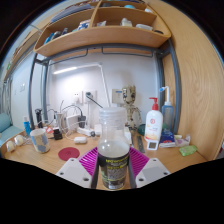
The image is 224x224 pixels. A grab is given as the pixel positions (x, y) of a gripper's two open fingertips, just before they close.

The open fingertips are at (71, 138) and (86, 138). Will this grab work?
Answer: No

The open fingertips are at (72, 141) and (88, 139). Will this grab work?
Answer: Yes

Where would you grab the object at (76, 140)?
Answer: [[72, 141], [88, 140]]

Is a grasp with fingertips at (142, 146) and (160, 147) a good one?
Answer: Yes

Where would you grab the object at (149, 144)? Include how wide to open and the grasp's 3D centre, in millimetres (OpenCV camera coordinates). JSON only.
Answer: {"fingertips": [[143, 143], [160, 150]], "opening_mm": 84, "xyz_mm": [154, 140, 299]}

